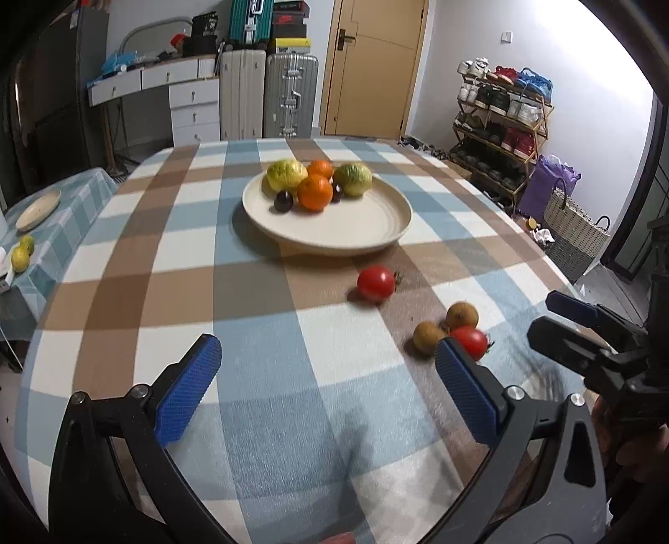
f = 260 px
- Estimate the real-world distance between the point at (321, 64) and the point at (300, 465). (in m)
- 2.421m
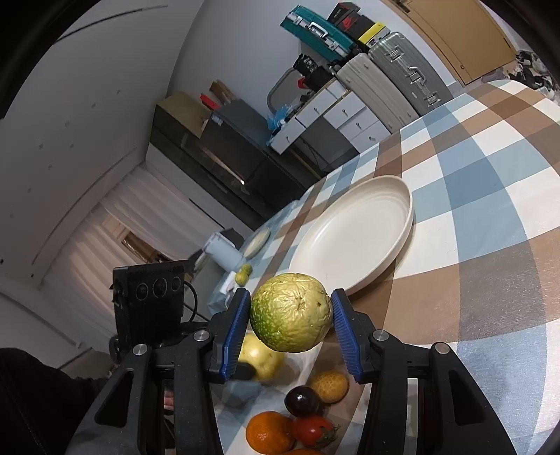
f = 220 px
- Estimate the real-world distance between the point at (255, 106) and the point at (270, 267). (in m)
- 2.391m
